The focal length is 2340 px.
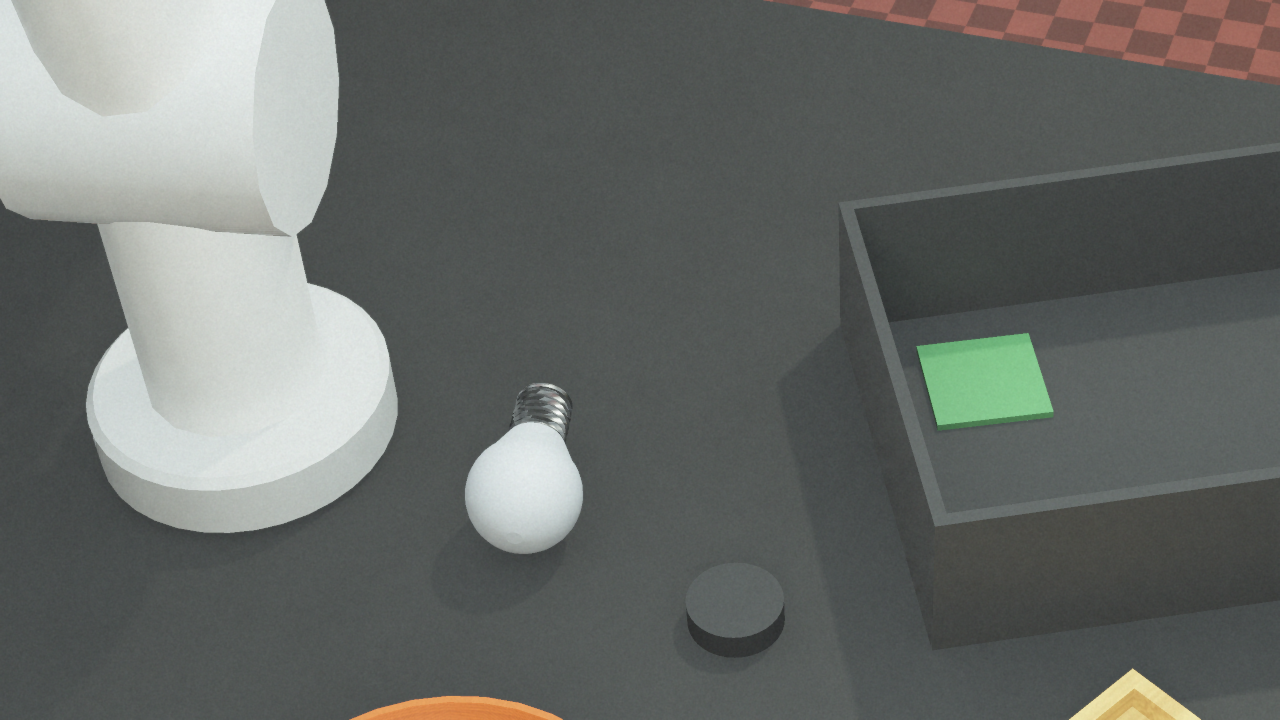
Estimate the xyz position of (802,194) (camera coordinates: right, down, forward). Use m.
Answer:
(0.081, -0.083, 1.176)

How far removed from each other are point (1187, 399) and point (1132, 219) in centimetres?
8.8

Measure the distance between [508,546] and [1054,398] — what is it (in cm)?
25.8

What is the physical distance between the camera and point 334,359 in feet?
3.477

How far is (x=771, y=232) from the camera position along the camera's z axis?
1.156 meters

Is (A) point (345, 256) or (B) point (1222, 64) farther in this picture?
(B) point (1222, 64)

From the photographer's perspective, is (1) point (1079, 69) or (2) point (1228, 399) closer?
(2) point (1228, 399)

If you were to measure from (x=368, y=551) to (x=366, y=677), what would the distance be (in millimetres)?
70

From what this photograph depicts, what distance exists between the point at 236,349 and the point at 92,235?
0.230 metres

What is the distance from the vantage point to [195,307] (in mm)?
977

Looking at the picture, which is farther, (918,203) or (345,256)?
(345,256)

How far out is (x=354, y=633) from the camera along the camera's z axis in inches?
38.86

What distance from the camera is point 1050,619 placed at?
37.60 inches

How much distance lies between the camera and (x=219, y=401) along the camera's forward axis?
1015 mm

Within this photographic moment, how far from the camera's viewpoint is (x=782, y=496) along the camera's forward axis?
1.027m

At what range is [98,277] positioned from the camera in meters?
1.167

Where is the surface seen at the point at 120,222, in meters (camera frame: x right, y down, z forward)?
(-0.211, -0.056, 0.952)
